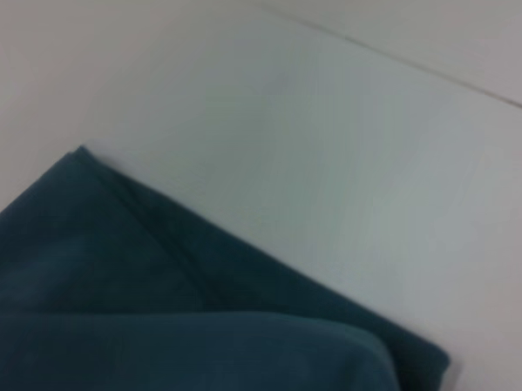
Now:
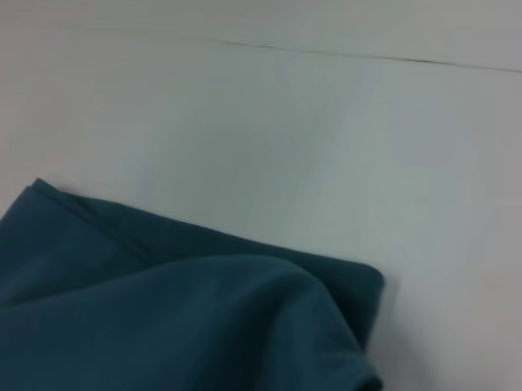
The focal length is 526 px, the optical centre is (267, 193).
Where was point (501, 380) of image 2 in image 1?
out of view
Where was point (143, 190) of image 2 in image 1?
[196, 188]
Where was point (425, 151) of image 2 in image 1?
[509, 219]
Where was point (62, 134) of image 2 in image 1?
[111, 97]
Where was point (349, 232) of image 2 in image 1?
[415, 295]
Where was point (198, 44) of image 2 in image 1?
[273, 24]
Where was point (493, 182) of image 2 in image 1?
out of view
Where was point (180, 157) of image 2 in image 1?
[240, 158]
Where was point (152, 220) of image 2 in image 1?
[202, 227]
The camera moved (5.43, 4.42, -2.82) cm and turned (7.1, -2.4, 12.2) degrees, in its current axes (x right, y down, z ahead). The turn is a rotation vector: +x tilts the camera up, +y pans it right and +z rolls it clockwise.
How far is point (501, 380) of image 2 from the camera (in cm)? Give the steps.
In image 1: out of view, so can't triangulate
Depth by eye ≈ 22.6 cm
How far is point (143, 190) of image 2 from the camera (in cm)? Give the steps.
In image 1: (196, 188)
Lens distortion: small
Without the rotation = (196, 188) rotated by (-7.1, 2.4, -12.2) degrees = (225, 266)
Disparity in x = 225 − 143 = 82 px
Pixels from centre = 225 − 267 = -42 px
Depth = (focal length × move right − pixels from centre × move ahead) ÷ disparity = (526 × 5.43 − (-42) × (-2.82)) ÷ 82 = (2856.18 − 118.44) ÷ 82 = 2737.74 ÷ 82 = 33.4 cm
